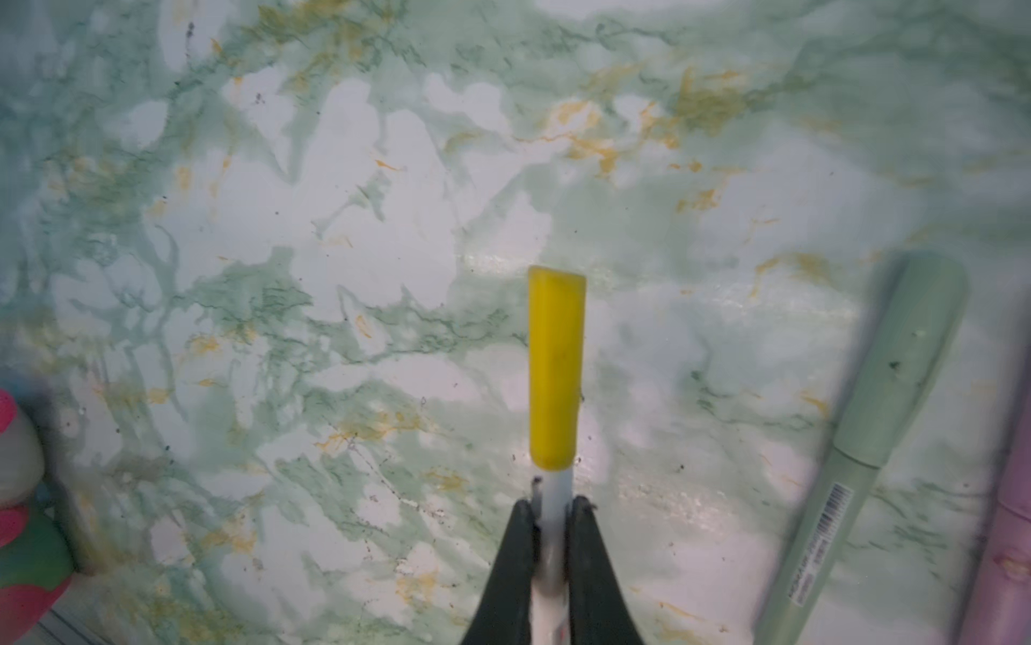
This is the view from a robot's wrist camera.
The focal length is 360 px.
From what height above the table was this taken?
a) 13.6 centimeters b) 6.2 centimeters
a) 13.6 centimeters
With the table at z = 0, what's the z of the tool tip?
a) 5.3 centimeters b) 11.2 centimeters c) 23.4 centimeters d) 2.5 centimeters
a) 5.3 centimeters
